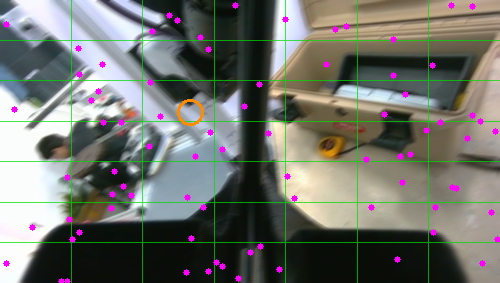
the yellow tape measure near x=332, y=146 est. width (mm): 66
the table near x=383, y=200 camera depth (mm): 533
